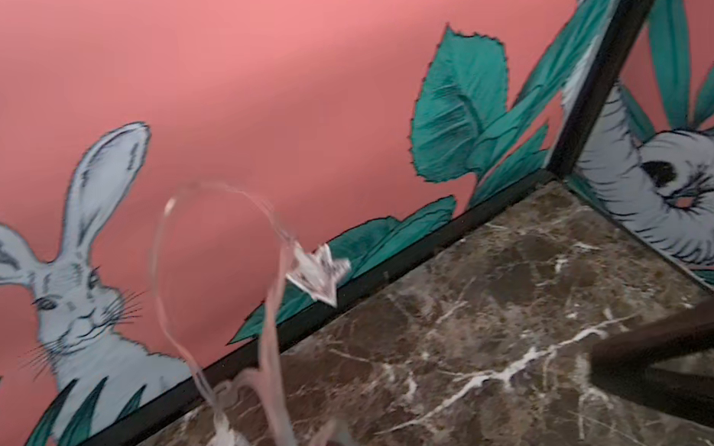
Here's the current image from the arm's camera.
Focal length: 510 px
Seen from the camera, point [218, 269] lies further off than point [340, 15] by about eight centimetres.
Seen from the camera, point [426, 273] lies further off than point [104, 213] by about twenty-eight centimetres.
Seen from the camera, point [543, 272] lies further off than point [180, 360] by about fourteen centimetres.
